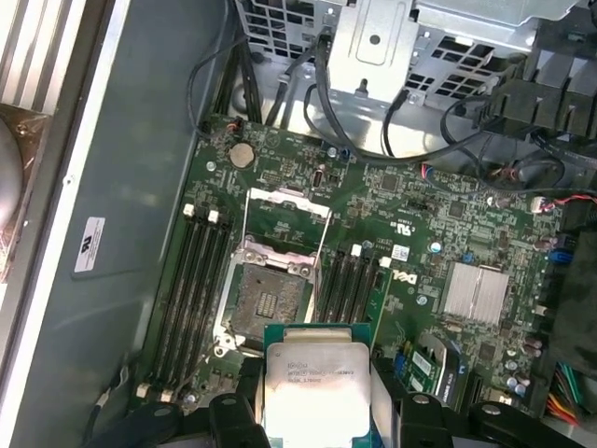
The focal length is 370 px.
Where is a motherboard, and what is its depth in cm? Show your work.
Location: (293, 232)
Endpoints: (166, 258), (534, 312)
Size in pixels = sqrt((534 - 166)^2 + (312 - 258)^2) = 372 px
Actual size: about 30.3 cm
Distance from the camera = focal length * actual size / size in pixels = 370 * 30.3 / 372 = 30.1 cm
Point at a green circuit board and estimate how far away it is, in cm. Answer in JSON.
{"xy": [417, 229], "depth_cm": 30.2}
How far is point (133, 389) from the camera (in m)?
0.302
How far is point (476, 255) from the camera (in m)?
0.299
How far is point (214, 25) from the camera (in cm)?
28.6
